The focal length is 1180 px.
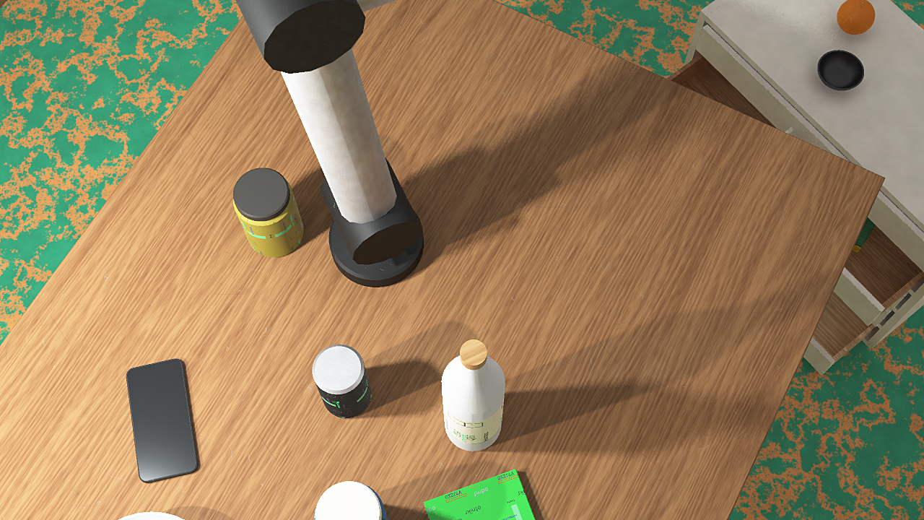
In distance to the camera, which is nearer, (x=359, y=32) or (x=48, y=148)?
(x=359, y=32)

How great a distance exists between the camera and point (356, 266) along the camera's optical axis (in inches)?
64.08

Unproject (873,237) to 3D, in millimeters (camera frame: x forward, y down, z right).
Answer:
(2230, -43, 780)

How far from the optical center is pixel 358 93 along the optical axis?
124.6 cm

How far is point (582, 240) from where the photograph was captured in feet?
5.51

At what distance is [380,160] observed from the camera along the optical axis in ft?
4.61

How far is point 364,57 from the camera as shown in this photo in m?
1.80

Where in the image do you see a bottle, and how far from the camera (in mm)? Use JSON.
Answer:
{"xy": [473, 398], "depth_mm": 1371}

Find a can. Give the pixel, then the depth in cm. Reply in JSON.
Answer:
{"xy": [342, 380], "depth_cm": 147.4}

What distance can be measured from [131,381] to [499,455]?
0.51 metres

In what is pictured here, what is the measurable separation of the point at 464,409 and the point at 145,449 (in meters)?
0.46

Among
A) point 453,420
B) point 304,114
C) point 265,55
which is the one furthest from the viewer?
point 453,420

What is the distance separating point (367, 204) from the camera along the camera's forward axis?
1.46m

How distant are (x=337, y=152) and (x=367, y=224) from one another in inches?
7.98

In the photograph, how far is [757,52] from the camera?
2.17m

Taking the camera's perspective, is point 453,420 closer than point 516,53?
Yes

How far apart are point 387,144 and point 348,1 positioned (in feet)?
2.27

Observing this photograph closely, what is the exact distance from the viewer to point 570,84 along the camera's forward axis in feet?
5.84

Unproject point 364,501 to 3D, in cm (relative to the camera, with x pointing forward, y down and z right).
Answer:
(140.2, 28.7, -11.6)
